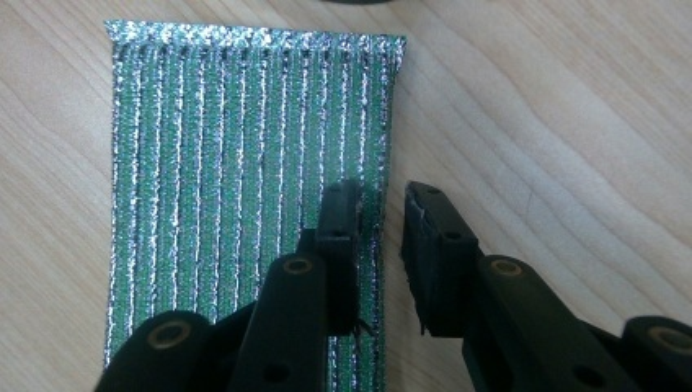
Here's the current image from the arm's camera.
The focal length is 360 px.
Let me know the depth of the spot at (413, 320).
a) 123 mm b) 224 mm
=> a)
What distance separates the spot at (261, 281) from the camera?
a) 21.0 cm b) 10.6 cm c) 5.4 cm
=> b)
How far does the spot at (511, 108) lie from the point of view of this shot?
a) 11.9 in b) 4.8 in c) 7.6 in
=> b)
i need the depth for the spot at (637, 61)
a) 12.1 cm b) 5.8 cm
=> a)
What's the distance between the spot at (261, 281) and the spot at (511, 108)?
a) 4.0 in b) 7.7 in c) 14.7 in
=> a)
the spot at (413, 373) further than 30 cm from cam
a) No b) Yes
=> a)
